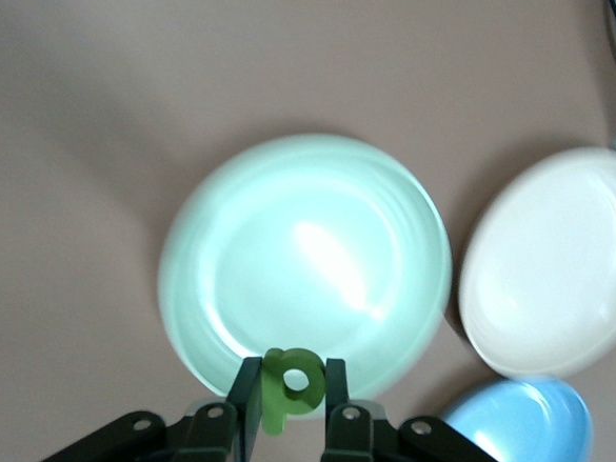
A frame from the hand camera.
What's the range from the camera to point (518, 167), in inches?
12.6 in
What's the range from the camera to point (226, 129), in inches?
10.2 in
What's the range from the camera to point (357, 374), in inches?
12.4 in
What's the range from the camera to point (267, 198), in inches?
10.6 in
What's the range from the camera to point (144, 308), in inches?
10.8 in
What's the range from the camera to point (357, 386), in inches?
12.3 in
